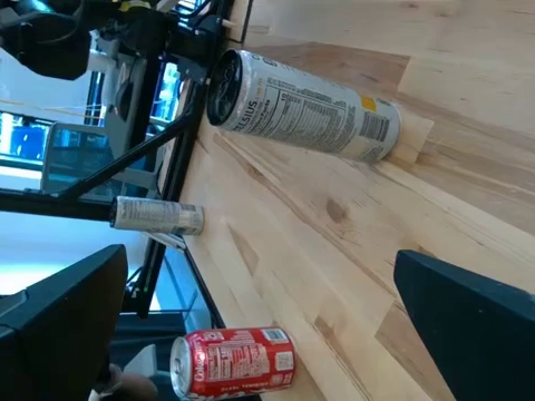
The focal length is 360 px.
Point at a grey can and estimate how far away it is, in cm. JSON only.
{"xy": [271, 101], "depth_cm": 24.8}
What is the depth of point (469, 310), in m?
0.079
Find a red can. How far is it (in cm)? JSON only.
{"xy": [232, 362], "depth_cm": 34.9}
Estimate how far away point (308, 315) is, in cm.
38.2
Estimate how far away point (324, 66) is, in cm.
40.5
